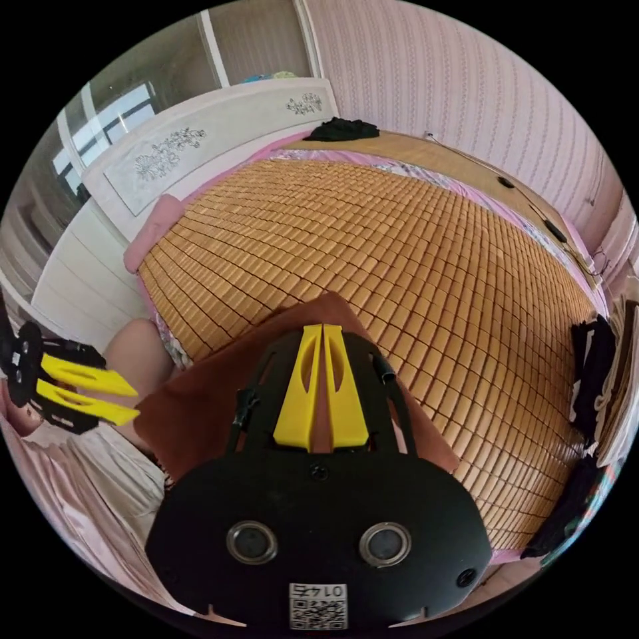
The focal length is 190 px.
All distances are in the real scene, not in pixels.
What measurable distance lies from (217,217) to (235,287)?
0.401 meters

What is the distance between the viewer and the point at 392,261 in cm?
36.7

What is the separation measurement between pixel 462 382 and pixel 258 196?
79.8 centimetres

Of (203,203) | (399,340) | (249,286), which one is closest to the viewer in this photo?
(399,340)

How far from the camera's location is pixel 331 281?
355 millimetres

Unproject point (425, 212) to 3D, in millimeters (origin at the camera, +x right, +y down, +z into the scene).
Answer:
(301, -329, 426)

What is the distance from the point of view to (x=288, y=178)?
0.608 m

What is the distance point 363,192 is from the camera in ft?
1.637

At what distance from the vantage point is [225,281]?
39.1cm

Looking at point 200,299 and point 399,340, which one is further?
point 200,299

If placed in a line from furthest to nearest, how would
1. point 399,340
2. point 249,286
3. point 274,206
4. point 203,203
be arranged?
point 203,203 → point 274,206 → point 249,286 → point 399,340

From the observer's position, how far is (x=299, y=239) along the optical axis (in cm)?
42.1

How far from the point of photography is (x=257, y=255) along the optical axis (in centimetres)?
41.0

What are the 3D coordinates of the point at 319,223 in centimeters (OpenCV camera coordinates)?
(-0.5, -27.0, 44.1)

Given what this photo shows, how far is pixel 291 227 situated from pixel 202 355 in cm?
37.4

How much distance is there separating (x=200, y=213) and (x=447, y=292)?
914mm

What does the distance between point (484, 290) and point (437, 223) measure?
0.230 m

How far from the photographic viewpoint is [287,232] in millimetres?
440

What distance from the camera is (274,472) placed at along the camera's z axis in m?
0.044

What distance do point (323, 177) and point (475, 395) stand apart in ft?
2.618

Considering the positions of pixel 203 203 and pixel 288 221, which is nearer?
pixel 288 221

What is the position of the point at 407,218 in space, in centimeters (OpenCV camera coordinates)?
(23.6, -29.5, 42.4)
